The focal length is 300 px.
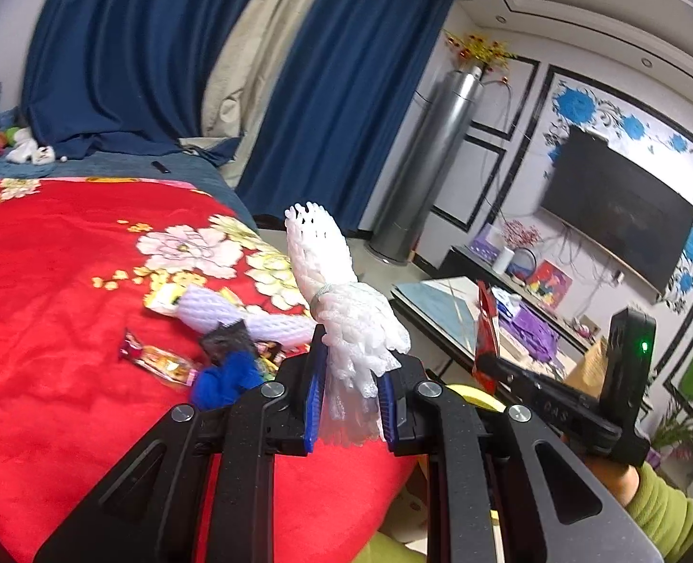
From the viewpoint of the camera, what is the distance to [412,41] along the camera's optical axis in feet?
5.54

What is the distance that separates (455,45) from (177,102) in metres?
2.40

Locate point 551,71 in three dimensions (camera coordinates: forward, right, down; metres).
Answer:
(1.578, 1.796, -1.792)

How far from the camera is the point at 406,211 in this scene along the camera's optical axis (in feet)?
7.83

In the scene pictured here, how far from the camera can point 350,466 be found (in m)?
0.22

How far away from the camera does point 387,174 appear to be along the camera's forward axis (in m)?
2.45

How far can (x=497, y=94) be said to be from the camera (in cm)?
199.2

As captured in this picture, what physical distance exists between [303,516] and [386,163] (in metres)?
2.53

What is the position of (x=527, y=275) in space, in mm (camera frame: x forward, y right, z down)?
(1940, 1379, -30)

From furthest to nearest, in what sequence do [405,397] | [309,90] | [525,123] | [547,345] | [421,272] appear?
[421,272] → [525,123] → [309,90] → [547,345] → [405,397]

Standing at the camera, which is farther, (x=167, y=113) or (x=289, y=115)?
(x=289, y=115)

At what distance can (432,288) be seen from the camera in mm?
1142

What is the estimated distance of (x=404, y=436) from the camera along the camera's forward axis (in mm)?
69

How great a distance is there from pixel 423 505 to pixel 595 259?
215.7cm

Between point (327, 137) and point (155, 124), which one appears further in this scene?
point (327, 137)

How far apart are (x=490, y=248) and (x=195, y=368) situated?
2.30 m

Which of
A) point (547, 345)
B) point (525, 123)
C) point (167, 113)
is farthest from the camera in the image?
point (525, 123)

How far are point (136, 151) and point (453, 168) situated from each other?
2411 millimetres

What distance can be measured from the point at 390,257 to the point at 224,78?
1.94 metres

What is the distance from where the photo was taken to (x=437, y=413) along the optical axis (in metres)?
0.07

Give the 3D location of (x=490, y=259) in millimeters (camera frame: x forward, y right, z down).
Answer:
(2087, 1114, -163)

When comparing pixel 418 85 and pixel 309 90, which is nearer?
pixel 309 90

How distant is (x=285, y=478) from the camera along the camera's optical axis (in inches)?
7.51
